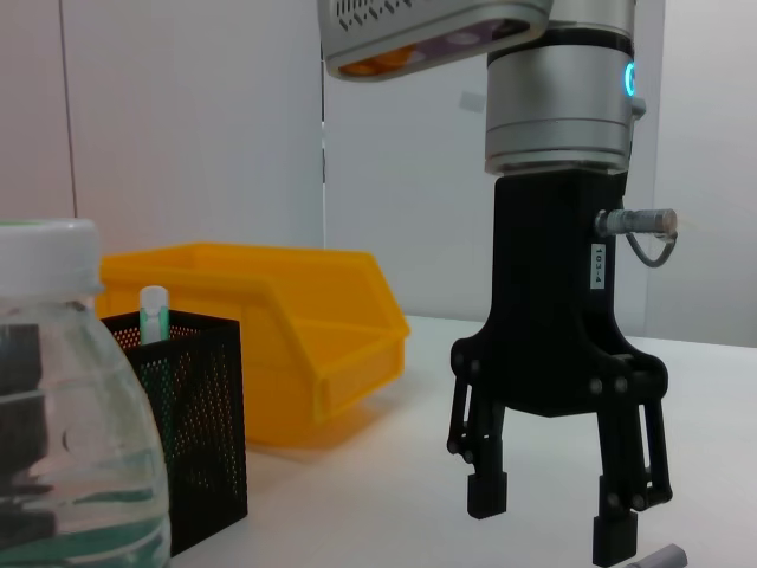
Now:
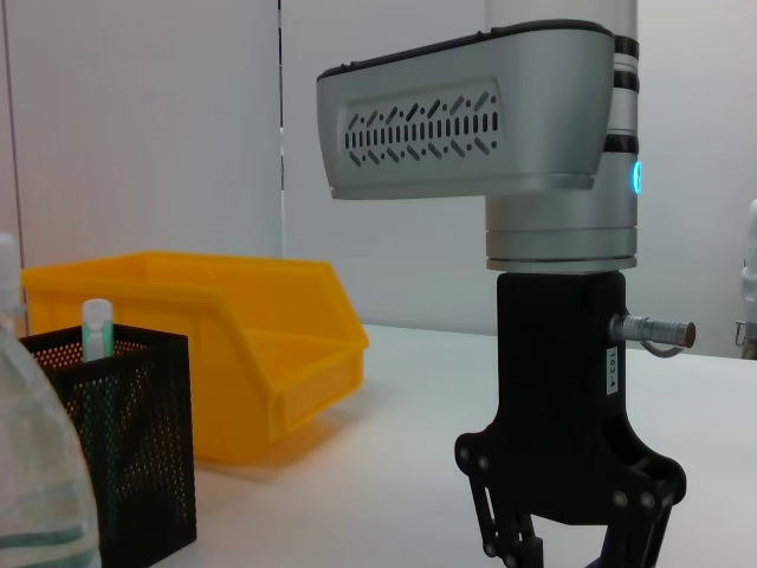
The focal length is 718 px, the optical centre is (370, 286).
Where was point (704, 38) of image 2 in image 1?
[753, 25]
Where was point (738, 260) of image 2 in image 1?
out of view
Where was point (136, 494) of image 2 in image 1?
[192, 469]
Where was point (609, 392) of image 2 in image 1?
moved
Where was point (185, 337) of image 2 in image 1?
[236, 322]
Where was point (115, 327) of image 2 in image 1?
[170, 312]
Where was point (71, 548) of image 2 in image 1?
[145, 508]
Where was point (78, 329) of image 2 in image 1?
[136, 314]
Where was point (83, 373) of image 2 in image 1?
[142, 355]
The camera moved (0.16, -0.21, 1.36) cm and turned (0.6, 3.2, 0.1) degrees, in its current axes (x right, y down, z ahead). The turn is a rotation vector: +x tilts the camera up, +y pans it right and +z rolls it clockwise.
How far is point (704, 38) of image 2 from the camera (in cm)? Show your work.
In image 1: (753, 25)
Lens distortion: small
Corrected for the turn = (753, 25) rotated by (-0.6, -3.2, -0.1) degrees = (701, 40)
Disparity in x = 701 - 704 = -3 px, too small to triangulate
Depth by eye ≈ 207.4 cm
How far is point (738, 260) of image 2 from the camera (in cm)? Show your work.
In image 1: out of view, so can't triangulate
Depth by eye ≈ 215.4 cm
